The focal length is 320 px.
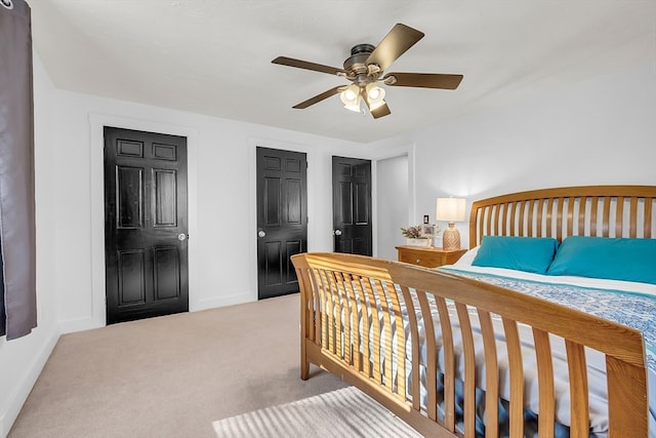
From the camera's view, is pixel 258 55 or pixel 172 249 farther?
pixel 172 249

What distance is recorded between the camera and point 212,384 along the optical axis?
2.16 metres

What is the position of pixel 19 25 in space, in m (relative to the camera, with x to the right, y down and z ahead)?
(-1.53, -0.96, 1.59)

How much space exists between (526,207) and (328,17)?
2.68m

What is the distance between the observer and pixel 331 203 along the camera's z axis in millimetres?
5023

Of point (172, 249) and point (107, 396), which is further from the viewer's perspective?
point (172, 249)

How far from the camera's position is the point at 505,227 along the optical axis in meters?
3.37

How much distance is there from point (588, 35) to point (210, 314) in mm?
4187

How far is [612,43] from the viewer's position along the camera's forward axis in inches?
88.6

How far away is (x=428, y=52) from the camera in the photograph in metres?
2.37

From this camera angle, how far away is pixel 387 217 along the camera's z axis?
6023mm

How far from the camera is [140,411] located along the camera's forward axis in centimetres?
186

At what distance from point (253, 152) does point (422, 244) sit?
2562 mm

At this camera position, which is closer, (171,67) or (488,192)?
(171,67)

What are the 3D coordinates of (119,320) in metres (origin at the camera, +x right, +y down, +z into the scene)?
(-2.22, 1.08, 3.42)

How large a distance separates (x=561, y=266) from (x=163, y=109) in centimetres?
420

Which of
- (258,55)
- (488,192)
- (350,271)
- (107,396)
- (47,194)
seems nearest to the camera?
(350,271)

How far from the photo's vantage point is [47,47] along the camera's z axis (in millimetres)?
2334

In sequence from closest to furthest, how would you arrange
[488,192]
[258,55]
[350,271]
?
[350,271] → [258,55] → [488,192]

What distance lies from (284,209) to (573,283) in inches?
132

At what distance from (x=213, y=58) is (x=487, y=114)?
2972 mm

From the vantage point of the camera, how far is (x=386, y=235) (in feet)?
19.8

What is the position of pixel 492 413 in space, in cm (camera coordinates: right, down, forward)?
(52, 62, 102)
